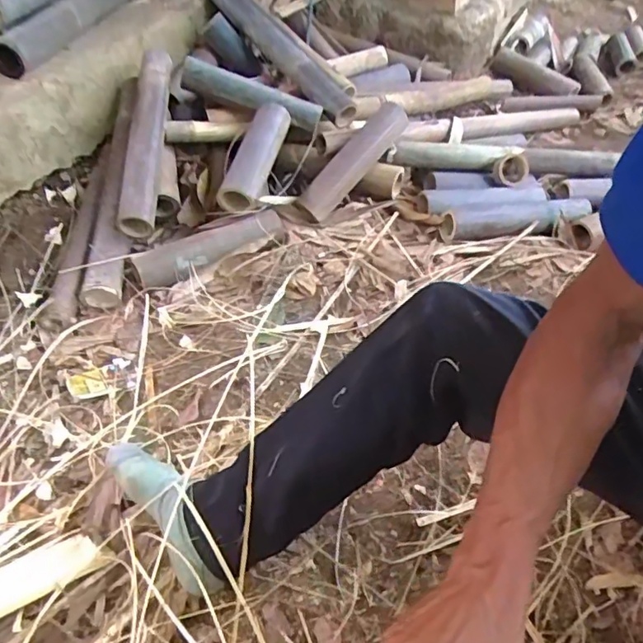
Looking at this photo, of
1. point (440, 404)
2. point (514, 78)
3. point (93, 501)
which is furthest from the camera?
point (514, 78)

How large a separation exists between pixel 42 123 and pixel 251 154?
1.402 feet

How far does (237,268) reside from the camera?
110.7 centimetres

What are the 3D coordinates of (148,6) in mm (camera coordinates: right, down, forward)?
(-459, -837, 1425)

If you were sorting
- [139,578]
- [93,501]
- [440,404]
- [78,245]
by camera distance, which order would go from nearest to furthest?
[440,404]
[139,578]
[93,501]
[78,245]

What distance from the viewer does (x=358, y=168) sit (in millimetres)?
1229

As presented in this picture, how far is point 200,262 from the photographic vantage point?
1090 mm

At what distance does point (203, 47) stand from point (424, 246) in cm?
78.2

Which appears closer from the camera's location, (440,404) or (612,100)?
(440,404)

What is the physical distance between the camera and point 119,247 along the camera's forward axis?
1071 mm

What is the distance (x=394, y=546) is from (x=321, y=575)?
11.1 centimetres

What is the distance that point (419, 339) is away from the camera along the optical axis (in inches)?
21.82

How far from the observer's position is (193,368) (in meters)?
0.955

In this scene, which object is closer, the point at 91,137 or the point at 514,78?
the point at 91,137

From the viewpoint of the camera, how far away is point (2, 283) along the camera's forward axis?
1015 mm

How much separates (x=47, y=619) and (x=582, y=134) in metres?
1.774

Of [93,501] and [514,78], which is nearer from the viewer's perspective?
[93,501]

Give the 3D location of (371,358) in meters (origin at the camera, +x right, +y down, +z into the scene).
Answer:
(0.055, 0.040, 0.592)

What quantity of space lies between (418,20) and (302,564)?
158.7 centimetres

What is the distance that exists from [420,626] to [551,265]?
38.73 inches

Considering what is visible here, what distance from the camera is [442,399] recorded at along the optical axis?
0.560 meters

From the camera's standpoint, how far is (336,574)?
0.724 meters

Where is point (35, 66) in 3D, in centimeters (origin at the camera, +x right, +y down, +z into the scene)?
(-57.2, -51.0, 107.2)
